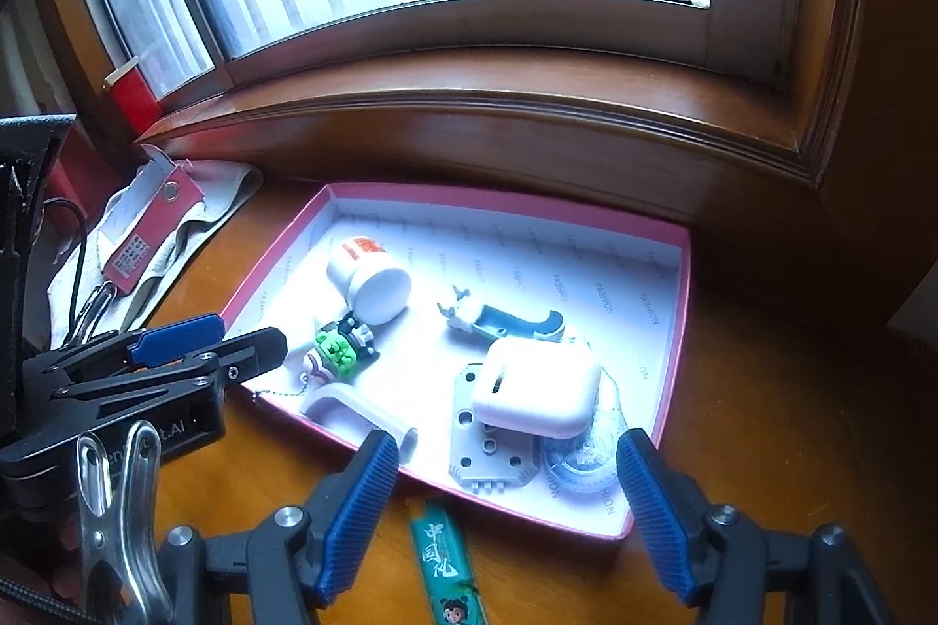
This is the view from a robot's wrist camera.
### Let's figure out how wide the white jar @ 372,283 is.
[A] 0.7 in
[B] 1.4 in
B

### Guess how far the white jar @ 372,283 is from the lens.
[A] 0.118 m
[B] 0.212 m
B

